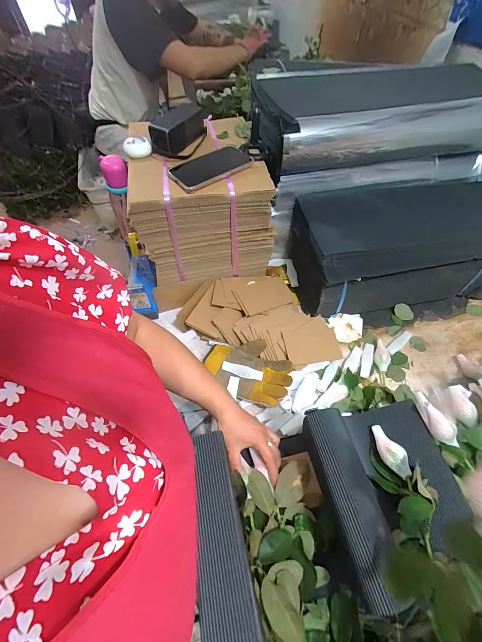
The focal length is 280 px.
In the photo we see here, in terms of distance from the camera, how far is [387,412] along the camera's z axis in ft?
1.600

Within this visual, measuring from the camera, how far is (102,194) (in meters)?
1.965

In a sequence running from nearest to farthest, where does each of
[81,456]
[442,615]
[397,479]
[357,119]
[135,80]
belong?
[81,456] < [442,615] < [397,479] < [357,119] < [135,80]

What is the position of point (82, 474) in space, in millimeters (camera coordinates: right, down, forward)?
(-110, 108, 198)

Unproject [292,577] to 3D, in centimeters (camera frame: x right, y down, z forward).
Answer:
(6.9, 33.9, 37.3)

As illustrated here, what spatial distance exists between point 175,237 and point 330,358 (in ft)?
1.473

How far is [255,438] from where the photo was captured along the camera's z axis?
1.471ft

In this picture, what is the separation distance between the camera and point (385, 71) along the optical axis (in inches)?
31.03

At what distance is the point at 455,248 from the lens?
643 mm

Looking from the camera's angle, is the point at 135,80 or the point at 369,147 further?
the point at 135,80

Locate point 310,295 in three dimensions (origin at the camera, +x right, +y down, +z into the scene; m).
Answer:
(0.191, -0.071, 0.769)

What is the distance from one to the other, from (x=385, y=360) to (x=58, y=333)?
0.641 metres

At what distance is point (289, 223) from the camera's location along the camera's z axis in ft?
2.529

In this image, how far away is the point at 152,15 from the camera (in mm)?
960

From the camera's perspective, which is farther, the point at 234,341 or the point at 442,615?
the point at 234,341

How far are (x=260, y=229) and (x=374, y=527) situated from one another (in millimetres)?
565

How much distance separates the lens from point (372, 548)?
32.1cm

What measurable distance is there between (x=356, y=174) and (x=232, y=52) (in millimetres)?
890

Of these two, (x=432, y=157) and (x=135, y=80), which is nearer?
(x=432, y=157)

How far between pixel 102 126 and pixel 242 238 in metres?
1.159

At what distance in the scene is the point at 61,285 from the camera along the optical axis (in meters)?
0.260

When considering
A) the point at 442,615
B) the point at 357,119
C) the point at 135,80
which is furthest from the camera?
the point at 135,80

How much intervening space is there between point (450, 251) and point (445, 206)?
0.416 ft
